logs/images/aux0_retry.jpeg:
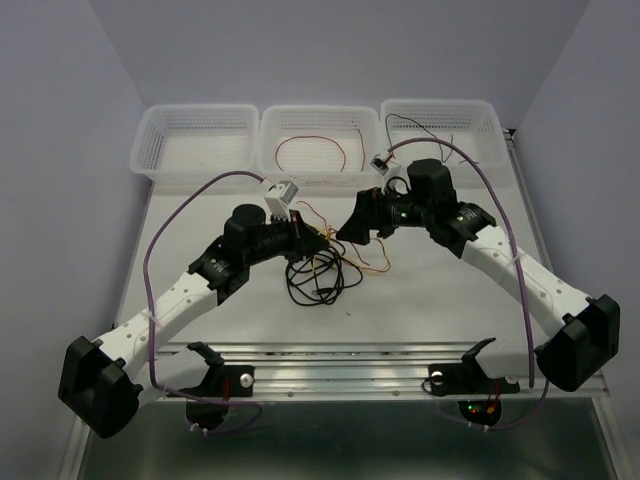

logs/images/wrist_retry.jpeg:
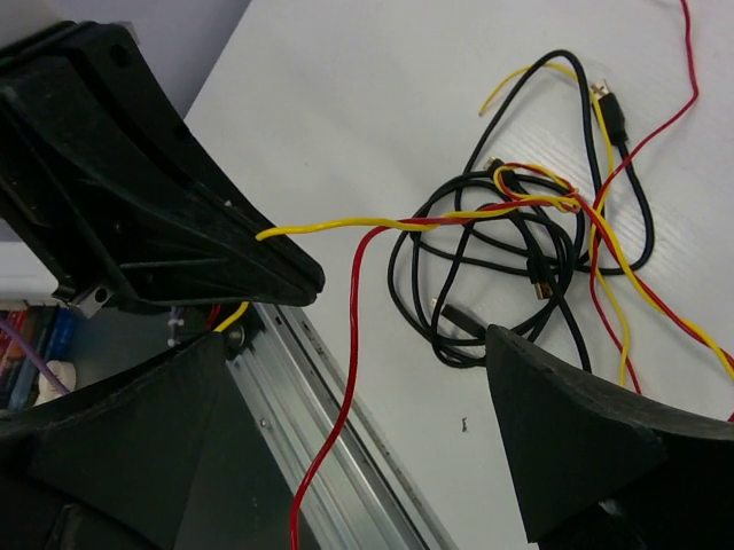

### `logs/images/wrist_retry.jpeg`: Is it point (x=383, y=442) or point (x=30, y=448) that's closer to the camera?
point (x=30, y=448)

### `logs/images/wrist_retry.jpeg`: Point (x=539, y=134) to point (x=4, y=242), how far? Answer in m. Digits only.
0.476

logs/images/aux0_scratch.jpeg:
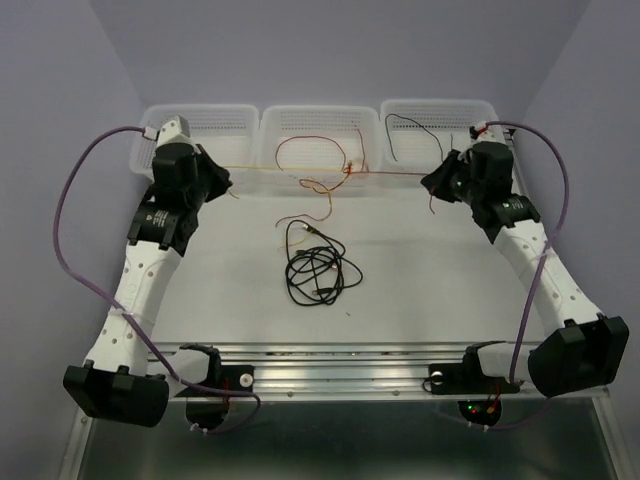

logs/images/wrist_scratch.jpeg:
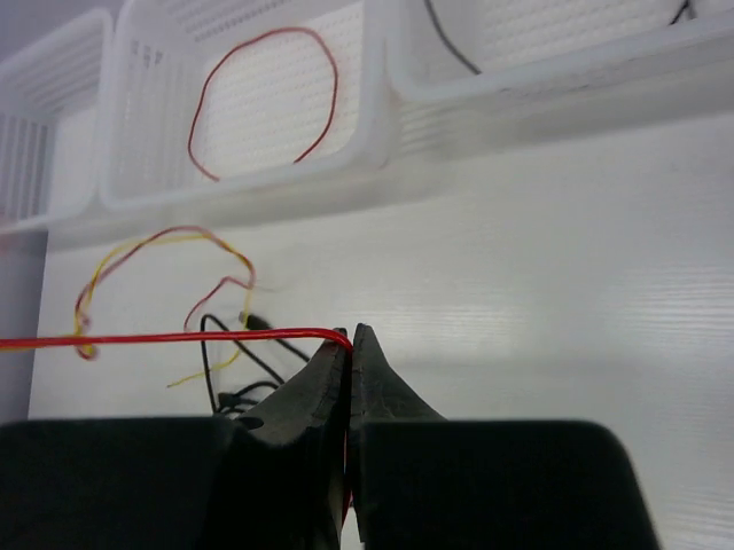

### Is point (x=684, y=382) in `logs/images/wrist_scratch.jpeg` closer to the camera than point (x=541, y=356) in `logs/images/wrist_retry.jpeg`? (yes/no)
no

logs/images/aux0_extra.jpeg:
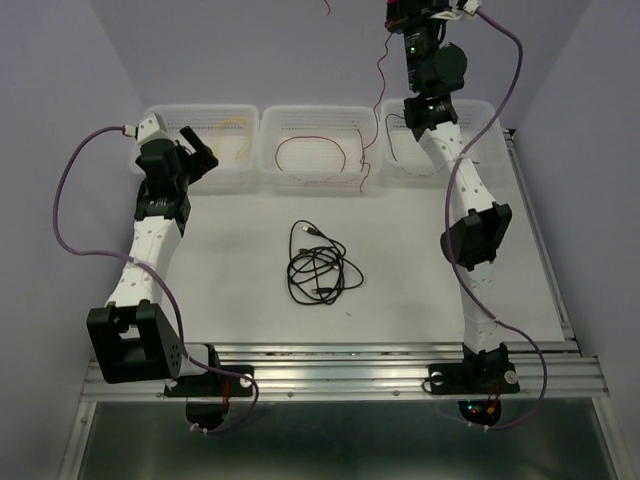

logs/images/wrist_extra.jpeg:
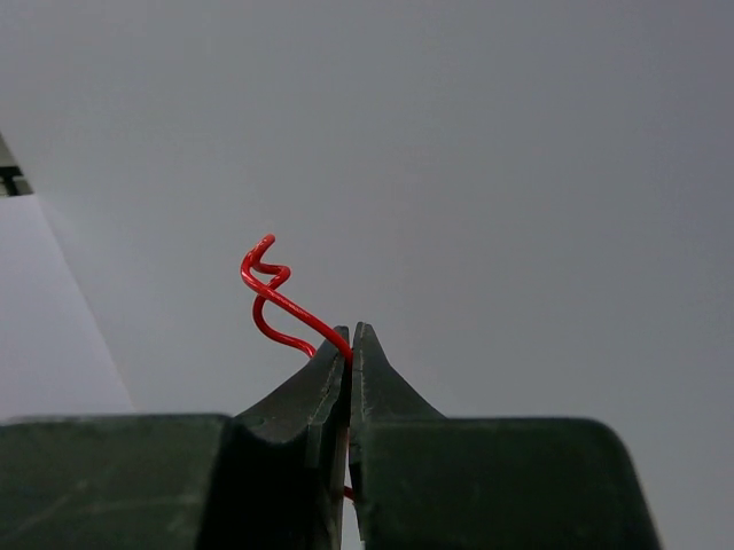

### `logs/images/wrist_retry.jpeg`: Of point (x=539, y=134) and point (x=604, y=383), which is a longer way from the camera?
point (x=539, y=134)

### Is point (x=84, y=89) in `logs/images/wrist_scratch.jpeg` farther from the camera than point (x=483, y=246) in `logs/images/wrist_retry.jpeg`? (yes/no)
yes

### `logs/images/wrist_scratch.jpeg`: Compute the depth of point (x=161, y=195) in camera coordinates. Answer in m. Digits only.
0.429

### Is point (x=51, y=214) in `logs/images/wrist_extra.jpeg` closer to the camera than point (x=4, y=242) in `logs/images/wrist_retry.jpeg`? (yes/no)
no

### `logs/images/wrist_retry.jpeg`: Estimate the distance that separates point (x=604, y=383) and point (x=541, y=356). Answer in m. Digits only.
0.018

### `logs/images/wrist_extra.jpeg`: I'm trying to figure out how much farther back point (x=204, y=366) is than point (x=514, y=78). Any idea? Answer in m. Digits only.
0.290

